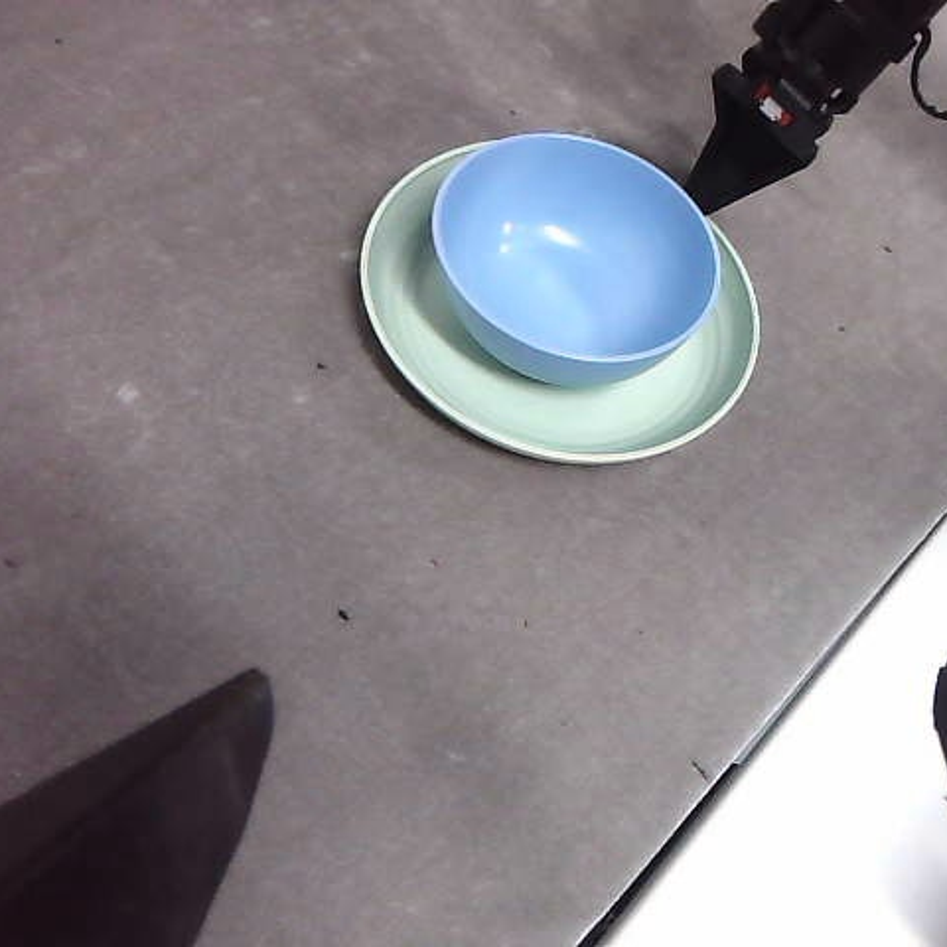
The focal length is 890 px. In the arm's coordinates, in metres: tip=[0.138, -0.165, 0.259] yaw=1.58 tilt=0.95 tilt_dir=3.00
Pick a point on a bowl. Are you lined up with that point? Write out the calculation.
Bowl: at (577, 255)
Where the gripper would land if lowered straight down: (470, 919)
Error right in the picture ≈ 0.027 m
Error up in the picture ≈ 0.308 m
Picture right, in the arm's axes = (cos(yaw), sin(yaw)) = (cos(1.58), sin(1.58)) = (-0.009, 1.000)
Picture up, in the arm's axes = (-sin(yaw), cos(yaw)) = (-1.000, -0.009)
Move = error right * picture right + error up * picture up = 0.027 * (-0.009, 1.000) + 0.308 * (-1.000, -0.009) = (-0.308, 0.024) m
Target = tip + move = (0.138, -0.165) + (-0.308, 0.024) = (-0.170, -0.141) m
Distance to move = sqrt((-0.308)^2 + 0.024^2) = 0.309 m
Lined up (within 0.02 m)? 0.309 >= 0.02, so no
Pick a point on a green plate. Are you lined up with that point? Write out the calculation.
Green plate: at (634, 419)
Where the gripper would land if lowered straight down: (470, 919)
Error right in the picture ≈ 0.059 m
Error up in the picture ≈ 0.217 m
Picture right, in the arm's axes = (cos(yaw), sin(yaw)) = (cos(1.58), sin(1.58)) = (-0.009, 1.000)
Picture up, in the arm's axes = (-sin(yaw), cos(yaw)) = (-1.000, -0.009)
Move = error right * picture right + error up * picture up = 0.059 * (-0.009, 1.000) + 0.217 * (-1.000, -0.009) = (-0.218, 0.057) m
Target = tip + move = (0.138, -0.165) + (-0.218, 0.057) = (-0.080, -0.108) m
Distance to move = sqrt((-0.218)^2 + 0.057^2) = 0.225 m
Lined up (within 0.02 m)? 0.225 >= 0.02, so no
